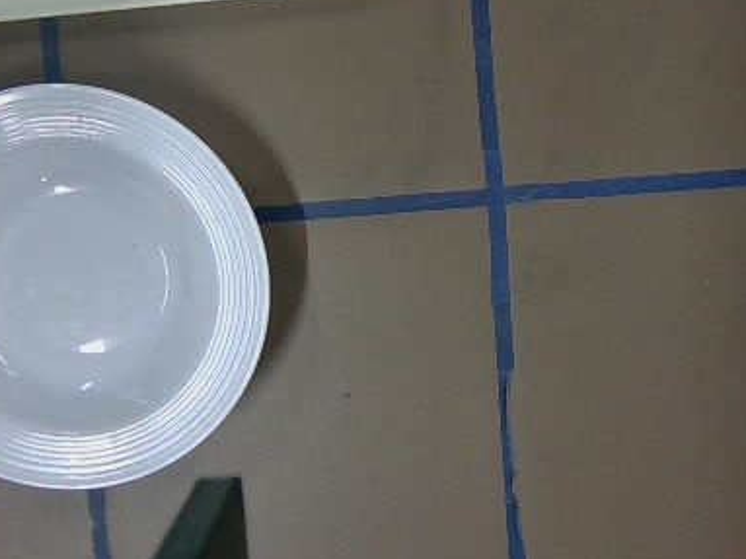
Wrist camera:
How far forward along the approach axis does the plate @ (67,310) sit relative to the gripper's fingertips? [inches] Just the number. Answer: 13.9
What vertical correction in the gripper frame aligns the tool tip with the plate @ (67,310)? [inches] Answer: 2.3 down
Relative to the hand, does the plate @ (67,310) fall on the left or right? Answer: left
